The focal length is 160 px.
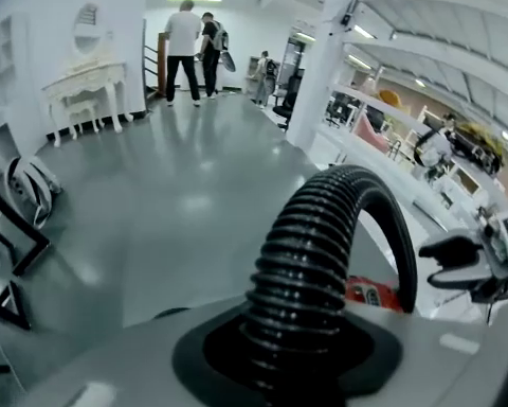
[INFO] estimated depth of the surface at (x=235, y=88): 4.029 m
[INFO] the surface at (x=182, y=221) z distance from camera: 0.839 m
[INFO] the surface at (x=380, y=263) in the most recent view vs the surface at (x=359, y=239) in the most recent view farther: the surface at (x=359, y=239) in the most recent view
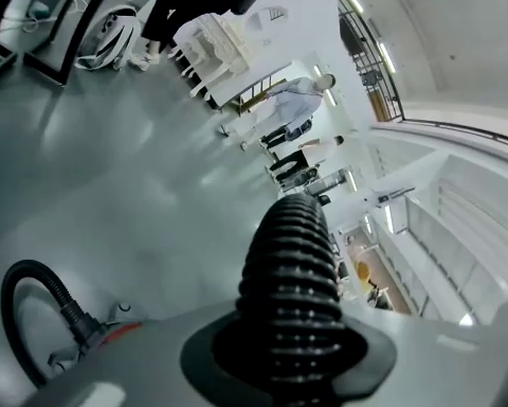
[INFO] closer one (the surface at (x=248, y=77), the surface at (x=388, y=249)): the surface at (x=388, y=249)
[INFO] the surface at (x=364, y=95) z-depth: 2.784 m
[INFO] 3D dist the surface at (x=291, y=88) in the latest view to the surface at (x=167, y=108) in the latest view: 1.576 m
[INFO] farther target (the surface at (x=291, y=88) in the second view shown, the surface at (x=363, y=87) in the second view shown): the surface at (x=363, y=87) in the second view shown
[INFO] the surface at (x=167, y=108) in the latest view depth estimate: 1.274 m
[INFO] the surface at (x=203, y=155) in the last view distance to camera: 1.494 m
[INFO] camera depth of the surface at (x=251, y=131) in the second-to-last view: 1.913 m
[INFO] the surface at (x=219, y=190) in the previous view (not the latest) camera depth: 1.050 m
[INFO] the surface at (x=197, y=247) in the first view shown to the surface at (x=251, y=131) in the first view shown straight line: 1.623 m
